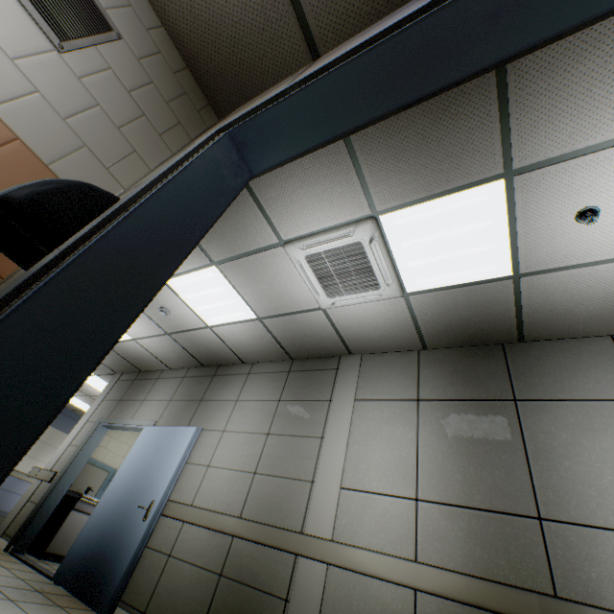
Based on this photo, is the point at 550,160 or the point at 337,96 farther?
the point at 550,160

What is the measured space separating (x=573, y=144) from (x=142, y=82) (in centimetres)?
278

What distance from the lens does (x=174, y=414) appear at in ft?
17.3

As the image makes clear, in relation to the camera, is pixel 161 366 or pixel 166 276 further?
pixel 161 366

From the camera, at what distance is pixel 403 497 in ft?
9.47

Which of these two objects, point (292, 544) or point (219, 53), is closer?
point (219, 53)

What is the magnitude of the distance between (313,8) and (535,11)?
1536 millimetres

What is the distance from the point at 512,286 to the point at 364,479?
94.5 inches

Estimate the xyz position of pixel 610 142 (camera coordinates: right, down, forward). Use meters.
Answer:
(1.95, -1.06, 1.97)

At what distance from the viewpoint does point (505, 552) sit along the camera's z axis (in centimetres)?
234

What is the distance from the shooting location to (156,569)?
349 centimetres

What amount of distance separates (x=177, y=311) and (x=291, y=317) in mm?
1850

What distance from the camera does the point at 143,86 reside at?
190 cm

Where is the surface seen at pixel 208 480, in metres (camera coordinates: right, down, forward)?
(-1.29, 2.26, 4.01)

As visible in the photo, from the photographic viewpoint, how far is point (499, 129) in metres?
2.05

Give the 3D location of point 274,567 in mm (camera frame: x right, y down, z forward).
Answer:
(-310, 2515, 2965)

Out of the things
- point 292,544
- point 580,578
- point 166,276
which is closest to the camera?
point 166,276

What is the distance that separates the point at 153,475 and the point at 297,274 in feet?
11.4

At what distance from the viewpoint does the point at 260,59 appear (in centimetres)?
210

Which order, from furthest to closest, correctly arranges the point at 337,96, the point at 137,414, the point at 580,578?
the point at 137,414 → the point at 580,578 → the point at 337,96

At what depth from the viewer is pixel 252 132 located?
126cm

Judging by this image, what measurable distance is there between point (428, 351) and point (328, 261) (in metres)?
1.80

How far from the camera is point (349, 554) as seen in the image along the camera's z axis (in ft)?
8.94
